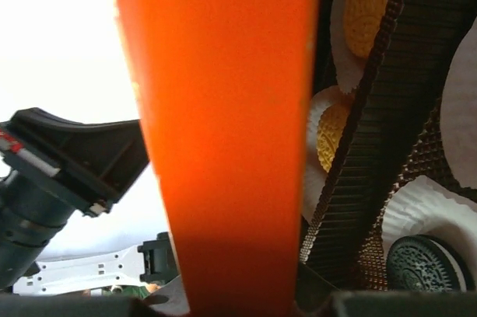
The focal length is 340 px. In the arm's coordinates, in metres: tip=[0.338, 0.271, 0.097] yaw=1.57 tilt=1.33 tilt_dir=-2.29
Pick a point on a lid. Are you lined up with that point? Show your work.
Lid: at (230, 155)
Where the gripper would land if lowered straight down: (417, 214)
Offset right in the image ≈ 0.087 m (as if seen from straight overhead; perspective puts the point's pixel left of the landing spot)
Offset up in the image ≈ 0.040 m
Image right, in the arm's axes = (cos(yaw), sin(yaw)) = (cos(1.57), sin(1.57)) = (0.001, 1.000)
Image up, in the arm's axes = (-sin(yaw), cos(yaw)) = (-1.000, 0.001)
Move = offset right × image right + offset up × image up = 0.087 × (0.001, 1.000) + 0.040 × (-1.000, 0.001) = (-0.040, 0.087) m
Goal = tip + move = (0.338, 0.271) + (-0.040, 0.087) = (0.298, 0.358) m
Length of the move = √((-0.040)² + 0.087²) = 0.096 m
Lined up (within 0.02 m)? 0.096 ≥ 0.02, so no
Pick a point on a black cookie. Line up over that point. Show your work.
Black cookie: at (426, 264)
Where the gripper would land if lowered straight down: (417, 214)
Offset right in the image ≈ 0.012 m
Offset up in the image ≈ -0.023 m
Image right, in the arm's axes = (cos(yaw), sin(yaw)) = (cos(1.57), sin(1.57)) = (0.001, 1.000)
Image up, in the arm's axes = (-sin(yaw), cos(yaw)) = (-1.000, 0.001)
Move = offset right × image right + offset up × image up = 0.012 × (0.001, 1.000) + (-0.023) × (-1.000, 0.001) = (0.023, 0.012) m
Goal = tip + move = (0.338, 0.271) + (0.023, 0.012) = (0.361, 0.283) m
Length of the move = √(0.023² + 0.012²) = 0.026 m
Lined up before the move (within 0.02 m)? 0.026 ≥ 0.02, so no
